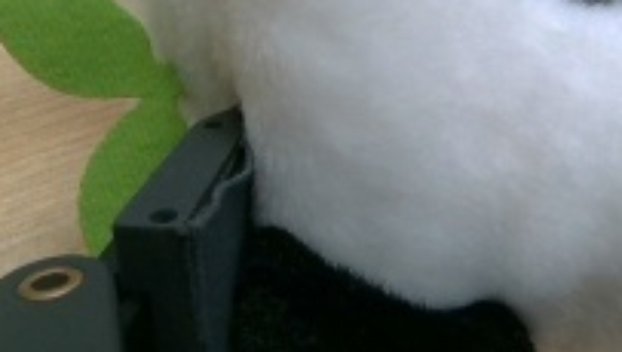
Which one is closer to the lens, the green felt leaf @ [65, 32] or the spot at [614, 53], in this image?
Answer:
The spot at [614, 53].
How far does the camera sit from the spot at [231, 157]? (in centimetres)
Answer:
Approximately 8.8 centimetres.
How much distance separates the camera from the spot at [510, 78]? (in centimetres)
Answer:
Approximately 8.2 centimetres.
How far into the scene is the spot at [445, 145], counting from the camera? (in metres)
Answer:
Approximately 0.084 metres.
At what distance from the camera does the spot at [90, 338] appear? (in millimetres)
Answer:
Approximately 65 millimetres.
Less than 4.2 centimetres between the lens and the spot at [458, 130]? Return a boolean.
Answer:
False
